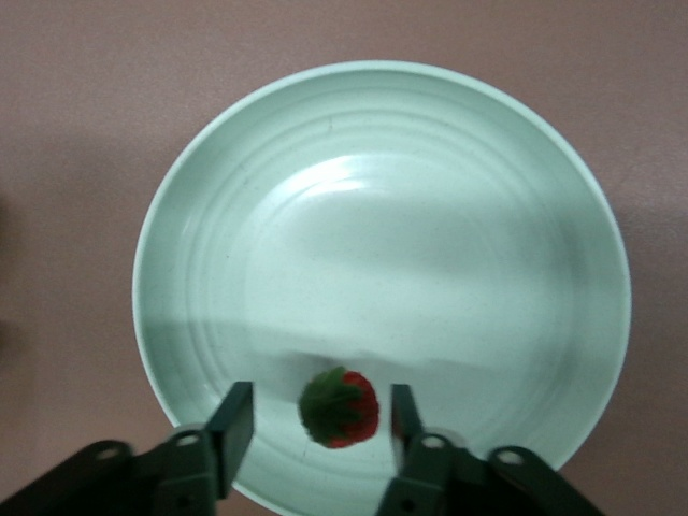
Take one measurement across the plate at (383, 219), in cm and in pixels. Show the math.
Actual span: about 19.4 cm
Edge pixels: (139, 342), (615, 223)
Span in pixels = sqrt((615 - 139)^2 + (342 - 223)^2) = 491 px
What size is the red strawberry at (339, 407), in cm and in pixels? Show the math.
Actual span: about 3.3 cm
Edge pixels: (302, 421), (375, 395)
Span in pixels = sqrt((375 - 302)^2 + (421 - 395)^2) = 77 px
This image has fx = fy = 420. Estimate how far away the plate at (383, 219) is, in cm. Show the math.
Distance = focal length * actual span / span in pixels = 420 * 19.4 / 491 = 16.6 cm
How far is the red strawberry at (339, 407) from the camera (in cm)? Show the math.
Distance = focal length * actual span / span in pixels = 420 * 3.3 / 77 = 18.0 cm
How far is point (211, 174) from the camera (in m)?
0.172
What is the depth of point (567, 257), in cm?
16.8
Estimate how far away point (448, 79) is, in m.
0.146
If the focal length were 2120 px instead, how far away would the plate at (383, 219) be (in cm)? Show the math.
Distance = focal length * actual span / span in pixels = 2120 * 19.4 / 491 = 83.8 cm
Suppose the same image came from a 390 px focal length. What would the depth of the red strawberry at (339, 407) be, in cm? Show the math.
Distance = focal length * actual span / span in pixels = 390 * 3.3 / 77 = 16.7 cm
